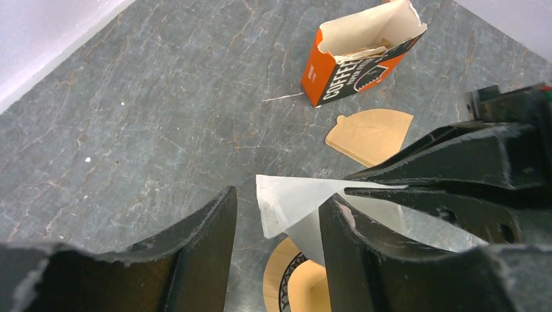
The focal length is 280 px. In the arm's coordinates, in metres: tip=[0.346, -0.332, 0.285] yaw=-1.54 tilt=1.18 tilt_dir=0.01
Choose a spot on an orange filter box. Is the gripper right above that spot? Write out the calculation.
Orange filter box: at (364, 40)
Spot straight below the gripper: (269, 223)
Error right in the image ≈ 0.139 m
Error up in the image ≈ 0.259 m
Image right, in the arm's axes = (cos(yaw), sin(yaw)) = (cos(-1.54), sin(-1.54)) = (0.031, -1.000)
Image up, in the arm's axes = (-sin(yaw), cos(yaw)) = (1.000, 0.031)
Move = error right × image right + error up × image up = 0.139 × (0.031, -1.000) + 0.259 × (1.000, 0.031) = (0.263, -0.131) m
Target = tip + move = (0.346, -0.332) + (0.263, -0.131) = (0.609, -0.463) m
Length of the move = √(0.263² + (-0.131)²) = 0.294 m
Lined up (within 0.02 m)? 0.294 ≥ 0.02, so no
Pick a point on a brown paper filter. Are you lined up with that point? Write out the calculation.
Brown paper filter: at (366, 136)
Spot straight below the gripper: (269, 223)
Error right in the image ≈ 0.155 m
Error up in the image ≈ 0.136 m
Image right, in the arm's axes = (cos(yaw), sin(yaw)) = (cos(-1.54), sin(-1.54)) = (0.031, -1.000)
Image up, in the arm's axes = (-sin(yaw), cos(yaw)) = (1.000, 0.031)
Move = error right × image right + error up × image up = 0.155 × (0.031, -1.000) + 0.136 × (1.000, 0.031) = (0.141, -0.151) m
Target = tip + move = (0.346, -0.332) + (0.141, -0.151) = (0.487, -0.483) m
Length of the move = √(0.141² + (-0.151)²) = 0.207 m
Lined up (within 0.02 m)? 0.207 ≥ 0.02, so no
